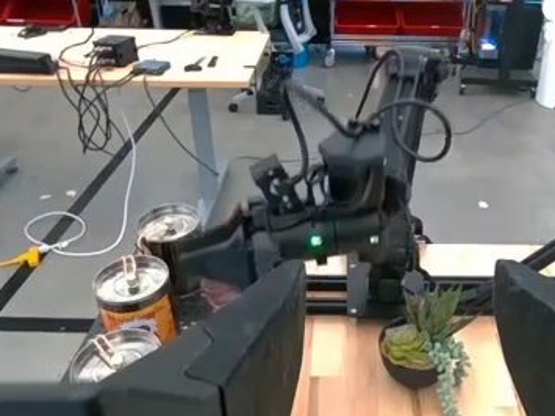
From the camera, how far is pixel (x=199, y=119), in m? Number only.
2.42

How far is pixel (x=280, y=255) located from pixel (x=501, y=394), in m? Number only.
0.39

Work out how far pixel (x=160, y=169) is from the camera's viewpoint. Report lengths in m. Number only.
3.02

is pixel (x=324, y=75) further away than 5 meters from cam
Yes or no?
no

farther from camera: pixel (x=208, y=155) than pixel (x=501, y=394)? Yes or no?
yes

